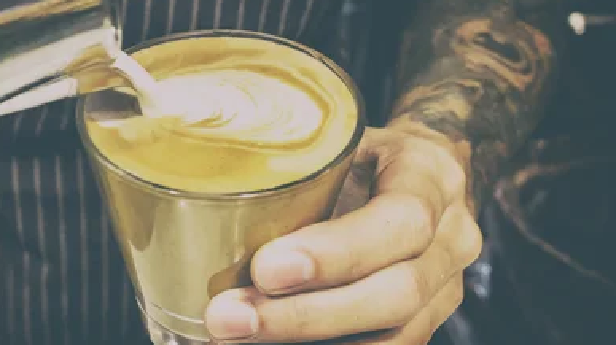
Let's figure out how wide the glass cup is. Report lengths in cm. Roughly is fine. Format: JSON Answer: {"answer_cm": 9}
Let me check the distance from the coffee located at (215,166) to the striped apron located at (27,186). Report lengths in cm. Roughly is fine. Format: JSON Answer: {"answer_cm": 15}
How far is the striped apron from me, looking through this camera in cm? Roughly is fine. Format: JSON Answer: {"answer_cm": 47}
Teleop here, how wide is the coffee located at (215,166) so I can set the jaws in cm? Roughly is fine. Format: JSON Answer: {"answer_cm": 8}
